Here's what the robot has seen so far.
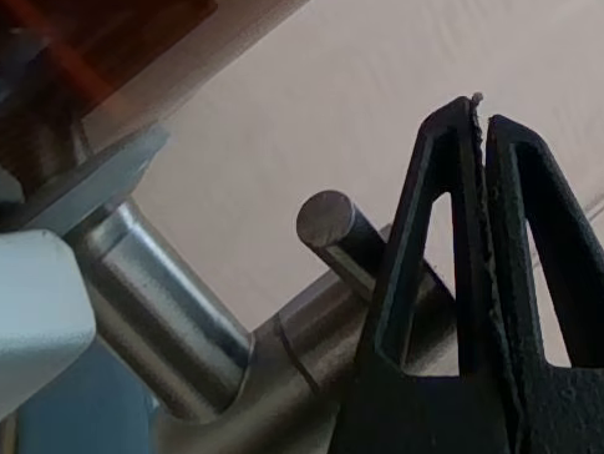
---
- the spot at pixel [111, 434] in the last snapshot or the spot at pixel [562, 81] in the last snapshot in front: spot at pixel [111, 434] in the last snapshot
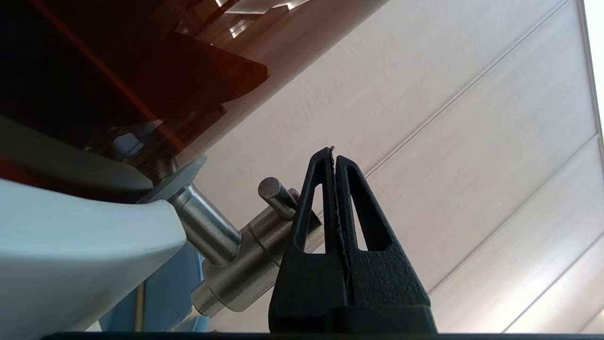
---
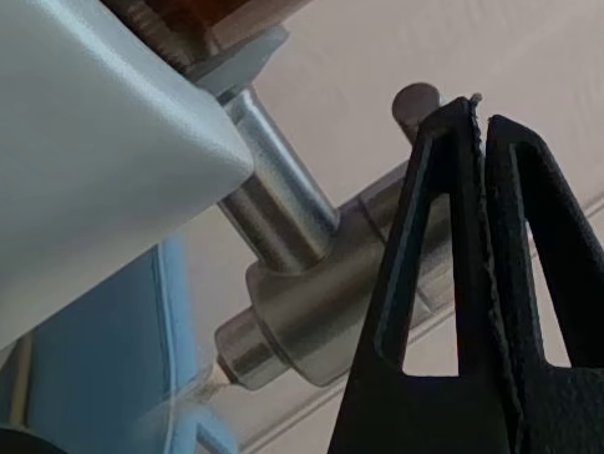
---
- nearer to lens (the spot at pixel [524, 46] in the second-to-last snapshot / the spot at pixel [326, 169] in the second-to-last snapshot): spot at pixel [326, 169] in the second-to-last snapshot
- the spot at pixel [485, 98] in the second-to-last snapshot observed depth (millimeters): 957
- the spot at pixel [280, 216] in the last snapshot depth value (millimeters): 149
